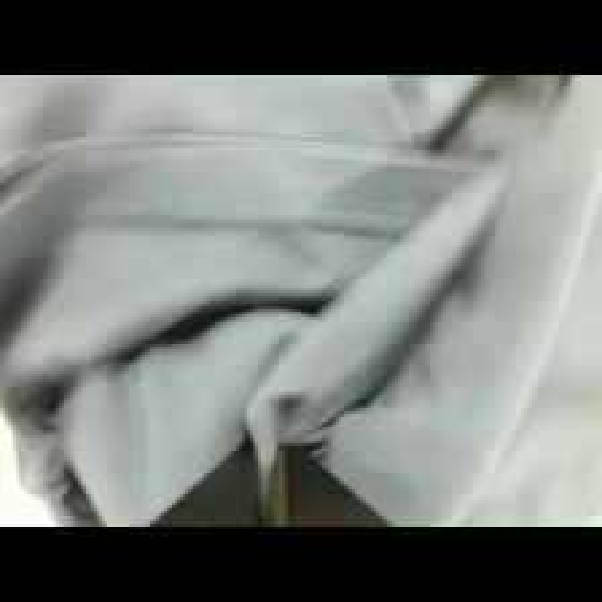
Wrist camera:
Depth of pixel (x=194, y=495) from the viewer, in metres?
About 0.144 meters

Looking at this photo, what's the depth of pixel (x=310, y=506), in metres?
About 0.142 meters

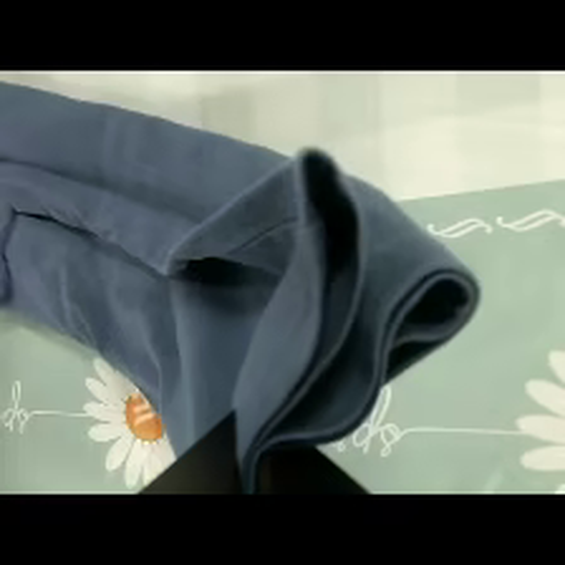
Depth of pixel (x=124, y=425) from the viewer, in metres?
About 0.426 meters

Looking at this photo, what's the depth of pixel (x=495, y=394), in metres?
About 0.327 meters

